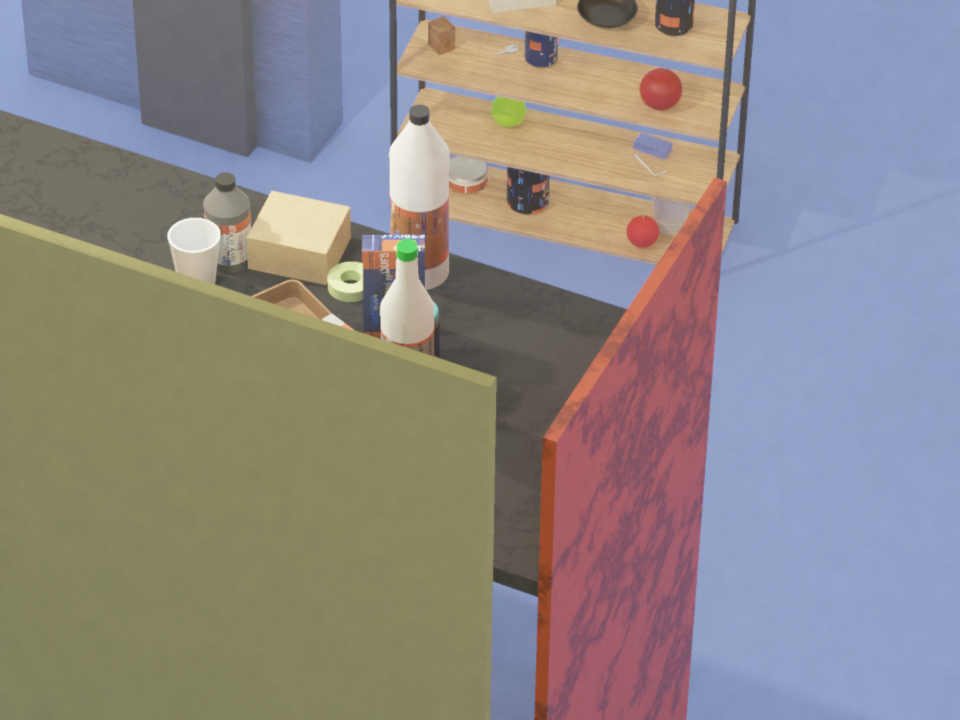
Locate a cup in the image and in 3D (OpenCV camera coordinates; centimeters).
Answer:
(195,248), at (-42.9, -16.8, 524.7)

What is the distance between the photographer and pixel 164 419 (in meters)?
4.571

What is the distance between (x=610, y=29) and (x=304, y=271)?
131.4 cm

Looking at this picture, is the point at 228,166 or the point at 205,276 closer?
the point at 205,276

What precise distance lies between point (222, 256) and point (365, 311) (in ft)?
0.873

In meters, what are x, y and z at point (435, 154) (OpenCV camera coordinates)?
(-0.065, -0.301, 5.093)

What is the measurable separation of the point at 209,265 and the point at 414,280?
17.16 inches

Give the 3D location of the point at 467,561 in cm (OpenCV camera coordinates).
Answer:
(-1.6, 26.0, 448.3)

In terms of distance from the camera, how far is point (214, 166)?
22.495ft

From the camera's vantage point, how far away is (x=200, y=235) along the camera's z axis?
5233 millimetres

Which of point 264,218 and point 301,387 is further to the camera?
point 264,218

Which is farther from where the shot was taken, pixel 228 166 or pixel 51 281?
pixel 228 166

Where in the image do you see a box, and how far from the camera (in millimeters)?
[298, 237], 5238 millimeters

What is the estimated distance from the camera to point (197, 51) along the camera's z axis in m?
6.747

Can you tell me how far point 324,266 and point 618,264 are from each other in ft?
4.952

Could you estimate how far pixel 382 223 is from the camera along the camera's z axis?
265.17 inches

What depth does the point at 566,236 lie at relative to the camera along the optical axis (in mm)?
6700

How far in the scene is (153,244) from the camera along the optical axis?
5321 mm

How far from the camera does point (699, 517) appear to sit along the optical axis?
5.444 meters
